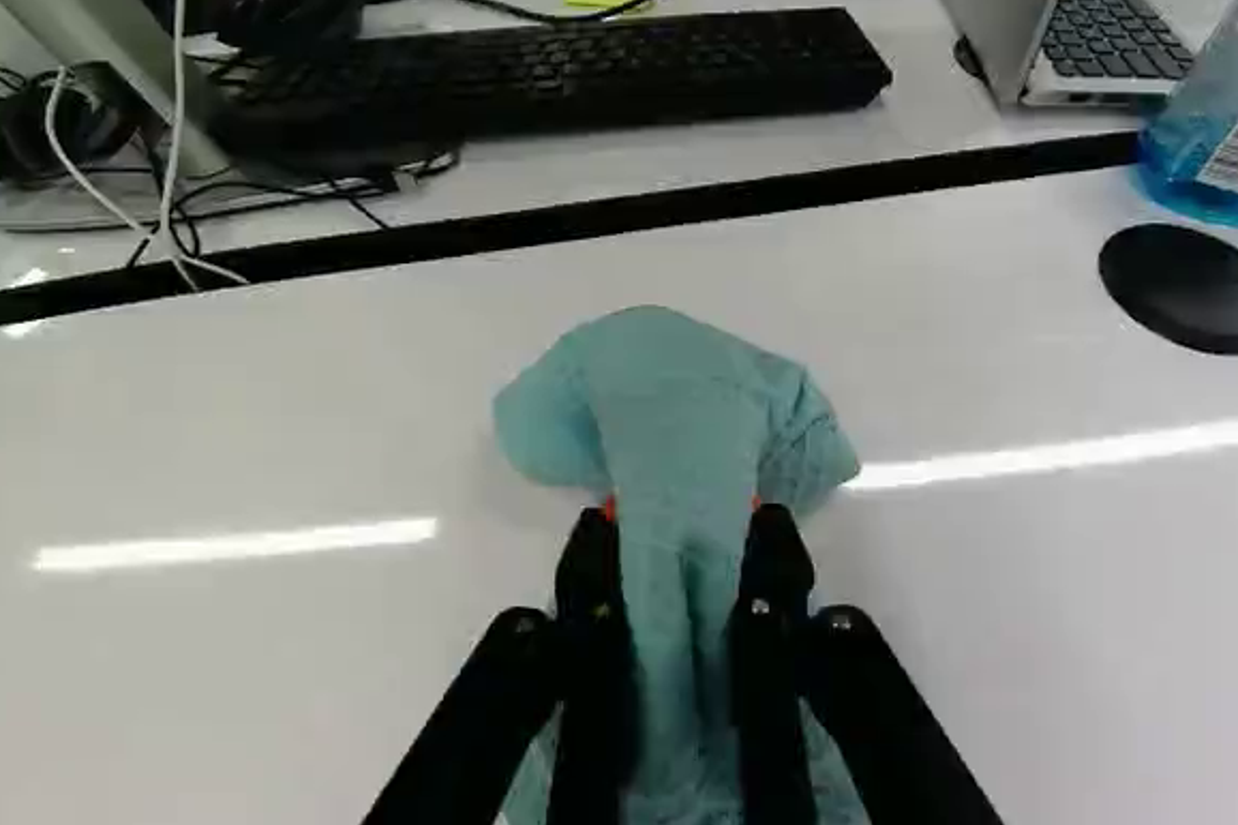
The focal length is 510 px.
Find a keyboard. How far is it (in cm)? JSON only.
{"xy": [384, 99], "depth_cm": 32.3}
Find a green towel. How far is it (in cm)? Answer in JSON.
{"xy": [654, 410], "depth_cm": 14.5}
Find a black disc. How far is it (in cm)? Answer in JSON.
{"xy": [1187, 286], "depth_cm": 25.6}
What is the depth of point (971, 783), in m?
0.090
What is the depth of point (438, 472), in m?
0.228
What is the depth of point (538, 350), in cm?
26.1
